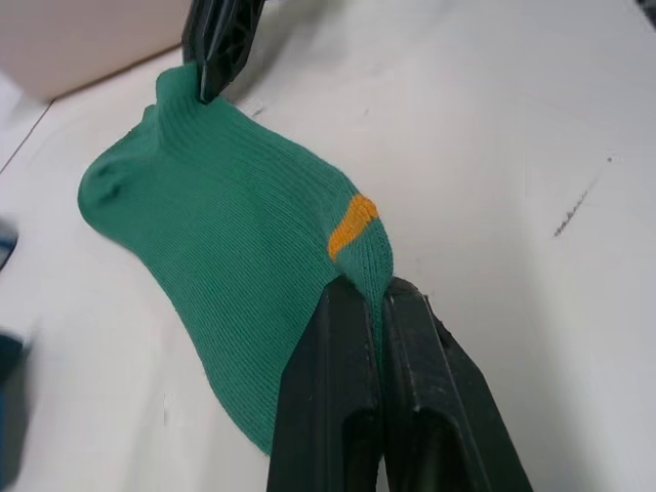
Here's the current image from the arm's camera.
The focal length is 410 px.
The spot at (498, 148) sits 14 cm from the camera.
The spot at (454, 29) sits 19 cm from the camera.
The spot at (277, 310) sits 11 cm from the camera.
